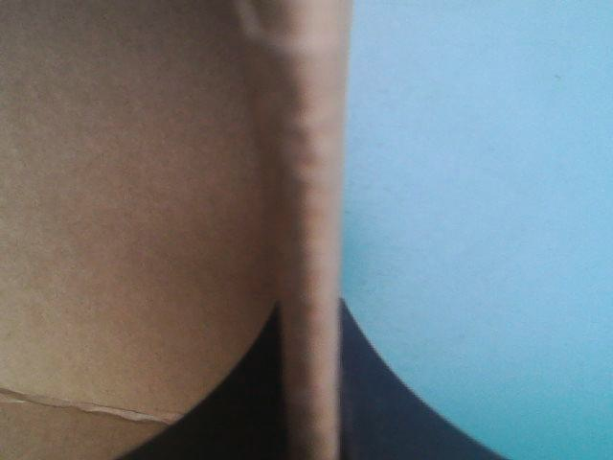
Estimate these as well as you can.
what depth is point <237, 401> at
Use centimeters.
~7.4 cm.
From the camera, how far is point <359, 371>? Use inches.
~3.3 in.
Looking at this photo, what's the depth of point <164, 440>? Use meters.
~0.062 m.
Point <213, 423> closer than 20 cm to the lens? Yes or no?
Yes.
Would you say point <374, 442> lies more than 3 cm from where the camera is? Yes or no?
Yes.
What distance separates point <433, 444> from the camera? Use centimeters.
~6.3 cm.
